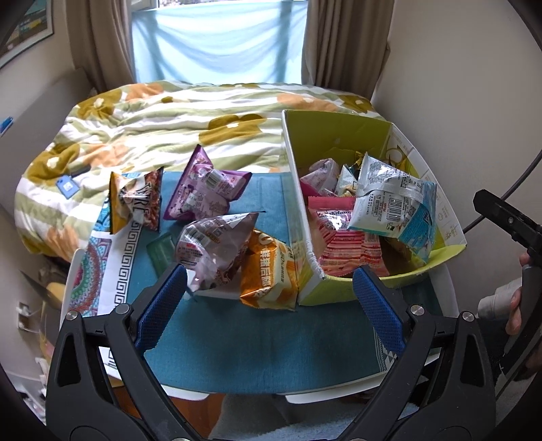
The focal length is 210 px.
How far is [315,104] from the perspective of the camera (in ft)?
3.05

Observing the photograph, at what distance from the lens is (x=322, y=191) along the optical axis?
1.161ft

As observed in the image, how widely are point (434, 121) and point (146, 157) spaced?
1268 mm

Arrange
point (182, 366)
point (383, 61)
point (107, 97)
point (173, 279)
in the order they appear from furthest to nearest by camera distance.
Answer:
1. point (383, 61)
2. point (107, 97)
3. point (182, 366)
4. point (173, 279)

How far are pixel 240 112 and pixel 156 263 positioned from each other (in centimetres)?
78.5

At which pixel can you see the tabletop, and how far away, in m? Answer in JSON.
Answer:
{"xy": [271, 352], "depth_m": 0.237}

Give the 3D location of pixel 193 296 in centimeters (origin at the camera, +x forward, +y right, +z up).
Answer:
(27.8, -11.5, -13.3)

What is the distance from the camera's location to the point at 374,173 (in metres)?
0.23

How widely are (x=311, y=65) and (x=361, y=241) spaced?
123.1 centimetres

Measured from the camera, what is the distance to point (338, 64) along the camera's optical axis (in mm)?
1051

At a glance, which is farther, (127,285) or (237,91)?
(237,91)

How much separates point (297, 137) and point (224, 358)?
0.40m

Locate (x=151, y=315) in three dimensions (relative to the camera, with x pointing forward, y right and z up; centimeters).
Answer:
(6.9, -5.0, -4.5)

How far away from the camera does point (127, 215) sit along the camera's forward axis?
0.31 metres

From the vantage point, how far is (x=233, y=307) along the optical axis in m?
0.28

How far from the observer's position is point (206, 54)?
3.582 ft

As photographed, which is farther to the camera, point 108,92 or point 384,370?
point 108,92

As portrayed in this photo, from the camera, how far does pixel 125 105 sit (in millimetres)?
867
